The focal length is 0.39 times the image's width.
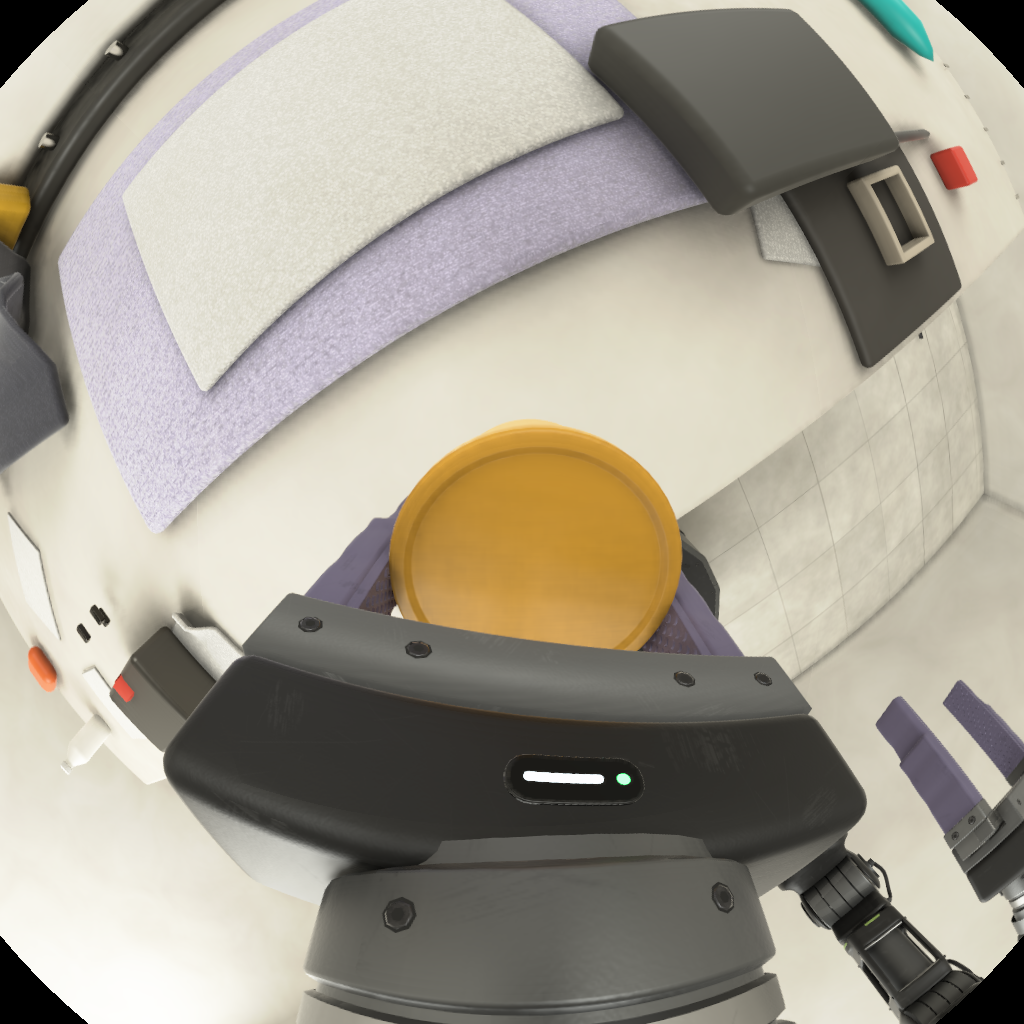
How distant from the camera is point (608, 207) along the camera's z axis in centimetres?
22.9

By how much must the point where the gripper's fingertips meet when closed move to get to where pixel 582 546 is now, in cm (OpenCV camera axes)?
(1.5, -0.1, -7.1)

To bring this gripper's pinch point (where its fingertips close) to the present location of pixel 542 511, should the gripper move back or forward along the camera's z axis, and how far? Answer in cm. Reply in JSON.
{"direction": "back", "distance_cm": 7.4}

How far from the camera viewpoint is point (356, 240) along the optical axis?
22.7cm

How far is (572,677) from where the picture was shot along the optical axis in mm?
66

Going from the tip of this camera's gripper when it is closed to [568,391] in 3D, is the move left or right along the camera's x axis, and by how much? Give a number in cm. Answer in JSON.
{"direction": "right", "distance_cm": 3.9}

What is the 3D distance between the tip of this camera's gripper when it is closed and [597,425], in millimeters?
164

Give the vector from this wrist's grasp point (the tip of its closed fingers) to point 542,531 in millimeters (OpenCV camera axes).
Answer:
(3, -5, -72)

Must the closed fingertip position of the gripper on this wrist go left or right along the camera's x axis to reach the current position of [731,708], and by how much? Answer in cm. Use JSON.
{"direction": "right", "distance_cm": 3.5}

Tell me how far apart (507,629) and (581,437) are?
64 millimetres

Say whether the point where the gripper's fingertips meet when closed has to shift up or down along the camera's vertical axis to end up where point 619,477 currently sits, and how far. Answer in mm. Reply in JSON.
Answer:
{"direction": "up", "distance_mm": 20}

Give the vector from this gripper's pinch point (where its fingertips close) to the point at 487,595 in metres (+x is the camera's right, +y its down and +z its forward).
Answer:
(-0.013, 0.015, -0.065)

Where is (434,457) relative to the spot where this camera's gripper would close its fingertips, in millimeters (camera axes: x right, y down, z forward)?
(-70, -56, 139)

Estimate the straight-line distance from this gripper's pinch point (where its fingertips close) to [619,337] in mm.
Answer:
198

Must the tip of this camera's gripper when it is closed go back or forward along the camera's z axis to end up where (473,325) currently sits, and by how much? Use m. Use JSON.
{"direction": "forward", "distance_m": 0.103}

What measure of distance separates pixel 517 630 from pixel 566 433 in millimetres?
64

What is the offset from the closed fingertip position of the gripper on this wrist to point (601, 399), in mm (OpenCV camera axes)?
(66, -101, 121)

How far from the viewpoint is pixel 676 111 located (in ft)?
0.512

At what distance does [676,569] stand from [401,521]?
0.273 feet

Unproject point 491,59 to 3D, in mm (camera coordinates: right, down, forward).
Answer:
(-16, -357, 168)
